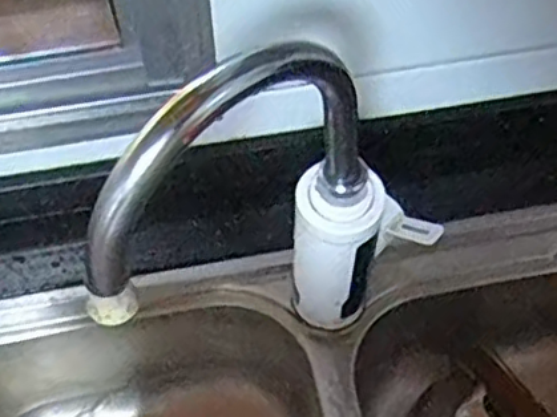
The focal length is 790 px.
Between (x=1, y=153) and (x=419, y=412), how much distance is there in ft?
1.570

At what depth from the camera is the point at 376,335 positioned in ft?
2.669

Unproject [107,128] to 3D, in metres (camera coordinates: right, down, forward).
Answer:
(-0.148, -0.069, 0.683)

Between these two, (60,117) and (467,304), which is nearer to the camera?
(60,117)

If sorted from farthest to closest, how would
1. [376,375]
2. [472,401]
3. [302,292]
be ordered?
[376,375], [472,401], [302,292]

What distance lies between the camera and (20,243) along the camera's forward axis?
0.740 m

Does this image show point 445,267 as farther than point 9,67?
Yes

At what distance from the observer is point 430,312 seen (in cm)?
80.1

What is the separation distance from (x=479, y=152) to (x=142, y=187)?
1.522ft

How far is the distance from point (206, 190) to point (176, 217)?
0.038 meters

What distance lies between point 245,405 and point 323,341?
0.159 metres

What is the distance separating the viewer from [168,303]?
28.90 inches

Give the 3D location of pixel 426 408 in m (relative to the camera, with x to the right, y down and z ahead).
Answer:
(0.151, 0.205, 0.809)

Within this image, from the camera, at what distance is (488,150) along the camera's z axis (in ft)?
2.560

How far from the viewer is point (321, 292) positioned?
65.3 centimetres

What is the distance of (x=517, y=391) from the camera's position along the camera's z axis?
777mm

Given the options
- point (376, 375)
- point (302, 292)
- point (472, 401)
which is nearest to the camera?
point (302, 292)

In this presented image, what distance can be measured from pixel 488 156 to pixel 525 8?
15.5cm

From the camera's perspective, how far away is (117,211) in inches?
15.65

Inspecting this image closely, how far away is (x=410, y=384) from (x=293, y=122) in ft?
0.984

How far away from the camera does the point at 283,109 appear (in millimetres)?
715

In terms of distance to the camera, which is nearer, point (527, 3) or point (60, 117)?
point (60, 117)

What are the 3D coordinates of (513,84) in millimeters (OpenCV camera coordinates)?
(253, -134, 849)
